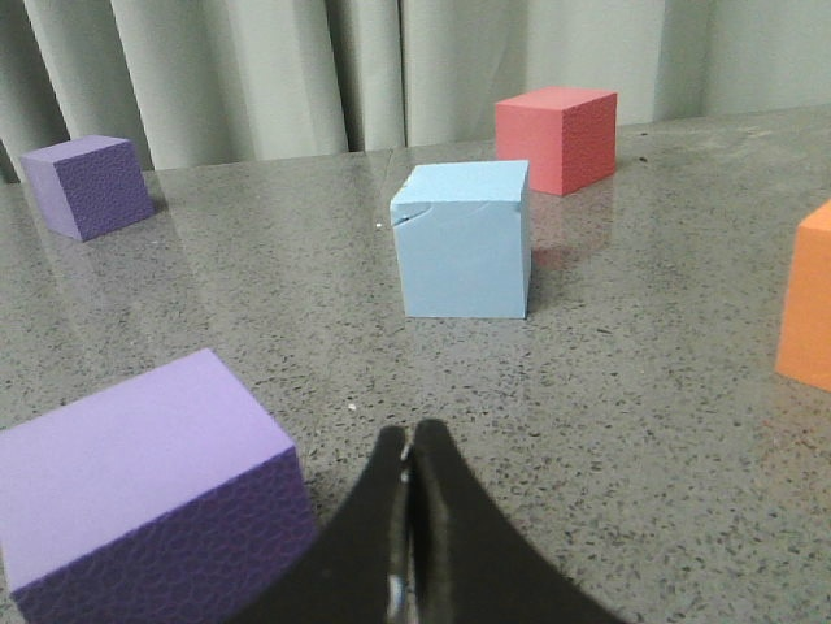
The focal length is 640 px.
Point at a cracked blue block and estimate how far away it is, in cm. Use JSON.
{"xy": [462, 239], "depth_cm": 29.7}
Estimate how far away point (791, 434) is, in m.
0.219
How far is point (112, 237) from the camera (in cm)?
47.5
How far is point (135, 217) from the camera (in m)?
0.499
